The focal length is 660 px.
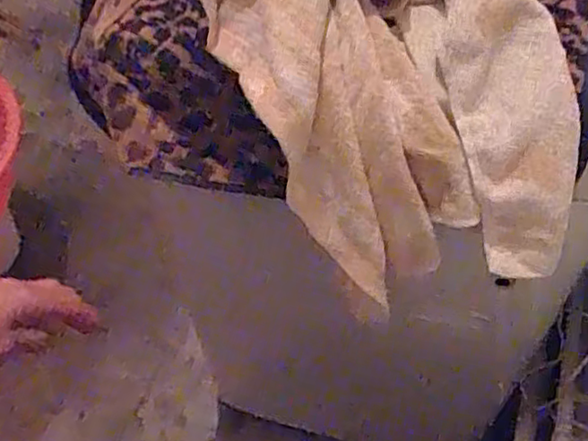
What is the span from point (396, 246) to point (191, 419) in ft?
2.682

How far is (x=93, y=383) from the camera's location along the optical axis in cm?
127.2

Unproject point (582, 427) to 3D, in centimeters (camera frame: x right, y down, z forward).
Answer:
(32.7, 23.6, 72.8)

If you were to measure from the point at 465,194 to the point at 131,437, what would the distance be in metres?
0.921

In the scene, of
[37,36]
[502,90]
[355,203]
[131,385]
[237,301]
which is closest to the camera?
[502,90]

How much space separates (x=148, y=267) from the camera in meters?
1.584

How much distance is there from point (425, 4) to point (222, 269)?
1.109 meters

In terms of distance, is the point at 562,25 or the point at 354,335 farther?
the point at 354,335

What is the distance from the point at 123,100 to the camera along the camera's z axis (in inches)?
22.04

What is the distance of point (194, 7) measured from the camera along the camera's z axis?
548 millimetres

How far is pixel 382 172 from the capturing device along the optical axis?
47.8cm

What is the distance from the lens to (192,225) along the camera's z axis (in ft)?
5.072

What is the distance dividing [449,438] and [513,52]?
838 mm

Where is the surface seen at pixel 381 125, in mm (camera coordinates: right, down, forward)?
(62, -67, 463)

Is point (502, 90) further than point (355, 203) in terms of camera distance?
No

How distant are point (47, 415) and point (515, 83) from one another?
1050 mm

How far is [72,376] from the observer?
49.81 inches

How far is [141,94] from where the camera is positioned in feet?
1.840

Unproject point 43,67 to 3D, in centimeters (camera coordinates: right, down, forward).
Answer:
(-63.9, -39.9, 180.4)

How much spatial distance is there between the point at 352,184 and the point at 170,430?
865mm

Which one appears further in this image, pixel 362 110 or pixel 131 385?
pixel 131 385

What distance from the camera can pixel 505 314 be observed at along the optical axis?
71.1 cm

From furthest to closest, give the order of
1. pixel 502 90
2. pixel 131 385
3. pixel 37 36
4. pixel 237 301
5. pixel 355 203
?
pixel 37 36 > pixel 237 301 > pixel 131 385 > pixel 355 203 > pixel 502 90
